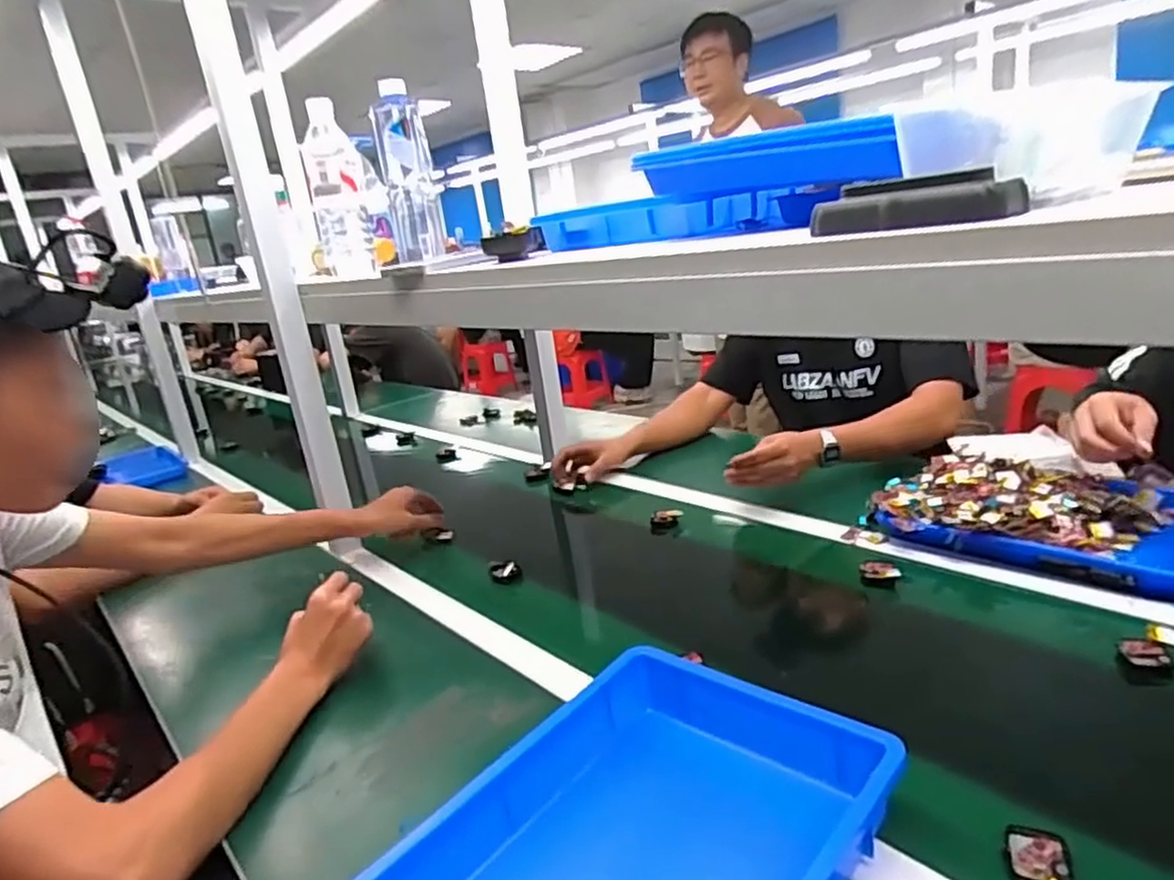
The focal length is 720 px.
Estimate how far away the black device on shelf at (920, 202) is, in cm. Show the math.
Edge pixels: (811, 215), (1029, 189)
True span ≈ 12.2 cm
Span in pixels = √((1029 − 811)² + (215 − 189)²) = 220 px
Depth = focal length × true span / span in pixels = 720 × 12.2 / 220 = 39.9 cm
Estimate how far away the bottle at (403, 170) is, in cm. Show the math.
Edge pixels: (389, 78), (426, 261)
True span ≈ 23.8 cm
Span in pixels = √((426 − 389)² + (261 − 78)²) = 187 px
Depth = focal length × true span / span in pixels = 720 × 23.8 / 187 = 91.6 cm
